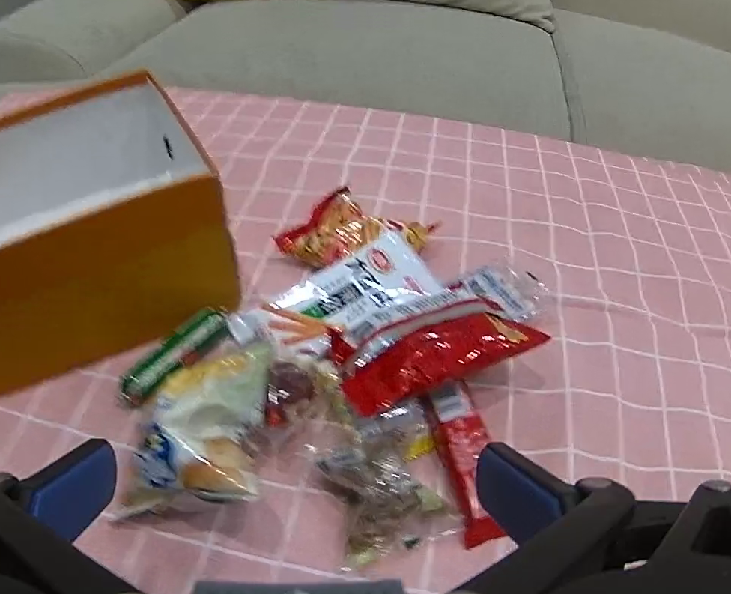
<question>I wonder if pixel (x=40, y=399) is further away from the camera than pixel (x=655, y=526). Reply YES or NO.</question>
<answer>YES</answer>
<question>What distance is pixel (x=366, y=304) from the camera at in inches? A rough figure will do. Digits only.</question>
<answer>15</answer>
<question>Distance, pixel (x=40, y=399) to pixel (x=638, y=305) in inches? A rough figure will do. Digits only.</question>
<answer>18</answer>
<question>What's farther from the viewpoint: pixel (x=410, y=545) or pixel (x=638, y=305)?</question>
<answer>pixel (x=638, y=305)</answer>
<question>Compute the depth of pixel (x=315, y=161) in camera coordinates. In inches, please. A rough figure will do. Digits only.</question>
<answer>21</answer>
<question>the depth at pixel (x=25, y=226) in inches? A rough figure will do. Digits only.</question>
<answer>18</answer>
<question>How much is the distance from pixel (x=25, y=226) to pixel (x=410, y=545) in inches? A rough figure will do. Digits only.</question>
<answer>17</answer>
